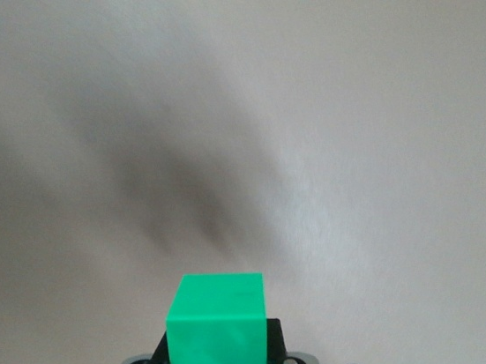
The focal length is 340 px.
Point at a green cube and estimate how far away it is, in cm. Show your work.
Pixel: (216, 317)
Opposite edges: (167, 337), (267, 335)
Span in the image = sqrt((267 - 167)^2 + (337 - 335)^2) = 100 px
True span ≈ 3.5 cm
Distance = focal length * true span / span in the image = 340 * 3.5 / 100 = 11.9 cm
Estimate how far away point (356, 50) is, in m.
0.233
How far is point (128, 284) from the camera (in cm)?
25.4
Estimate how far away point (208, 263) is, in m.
0.252
